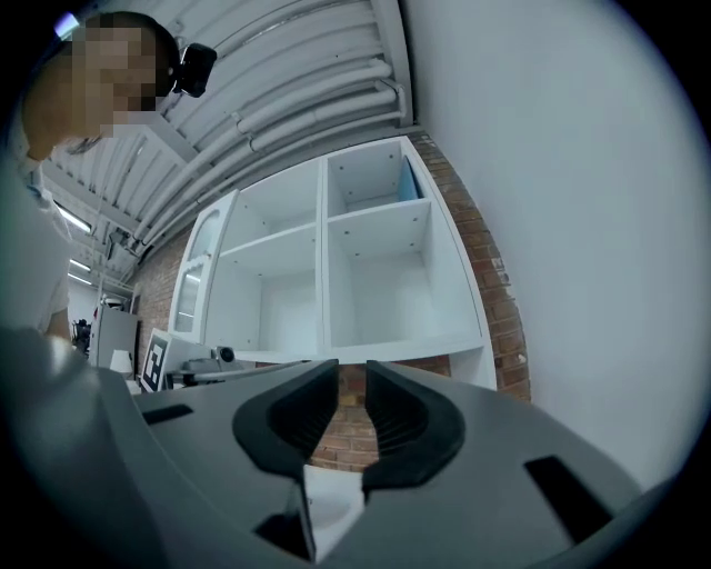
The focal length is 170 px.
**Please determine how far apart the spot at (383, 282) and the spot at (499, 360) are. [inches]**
19.6

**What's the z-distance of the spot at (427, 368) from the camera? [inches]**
19.6

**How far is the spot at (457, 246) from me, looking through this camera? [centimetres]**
30.3

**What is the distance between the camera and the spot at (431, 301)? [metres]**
0.510

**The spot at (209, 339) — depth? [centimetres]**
40.6

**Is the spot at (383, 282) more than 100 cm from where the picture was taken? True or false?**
False.

